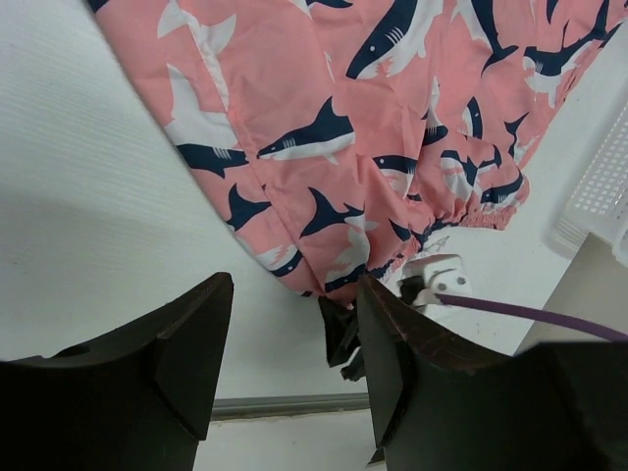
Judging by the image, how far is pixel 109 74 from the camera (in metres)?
0.251

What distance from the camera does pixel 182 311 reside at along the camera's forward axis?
102 mm

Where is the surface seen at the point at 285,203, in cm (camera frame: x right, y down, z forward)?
(-2.0, -3.3, 35.8)

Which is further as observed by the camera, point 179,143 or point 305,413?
point 305,413

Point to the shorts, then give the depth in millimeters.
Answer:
(392, 147), 378 millimeters

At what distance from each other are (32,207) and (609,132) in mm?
804

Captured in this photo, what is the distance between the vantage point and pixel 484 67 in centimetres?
42.4

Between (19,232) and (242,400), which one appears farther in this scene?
(242,400)

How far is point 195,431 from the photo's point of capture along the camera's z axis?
104mm

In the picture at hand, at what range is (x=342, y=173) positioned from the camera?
358mm

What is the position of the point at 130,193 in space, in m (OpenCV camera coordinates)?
(-0.133, -0.034, 0.289)

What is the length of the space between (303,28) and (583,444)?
32.8cm

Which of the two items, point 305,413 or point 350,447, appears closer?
point 305,413

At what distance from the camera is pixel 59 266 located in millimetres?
284

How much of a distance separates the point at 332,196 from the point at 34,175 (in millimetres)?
234

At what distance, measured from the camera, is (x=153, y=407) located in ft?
0.252

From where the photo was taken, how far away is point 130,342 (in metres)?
0.080

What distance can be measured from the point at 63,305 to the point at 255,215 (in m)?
0.169
